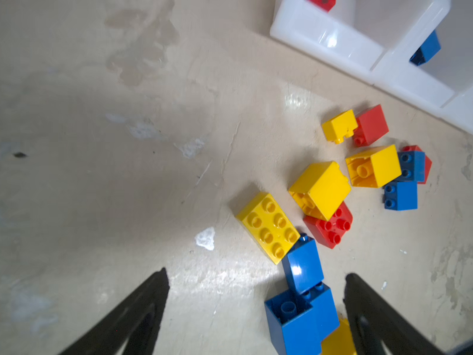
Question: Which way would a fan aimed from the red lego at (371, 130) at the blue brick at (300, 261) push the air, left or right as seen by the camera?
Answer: Left.

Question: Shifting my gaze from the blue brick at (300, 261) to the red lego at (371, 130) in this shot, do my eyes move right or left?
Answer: Right.

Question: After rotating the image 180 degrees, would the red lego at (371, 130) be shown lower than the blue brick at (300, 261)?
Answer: Yes.

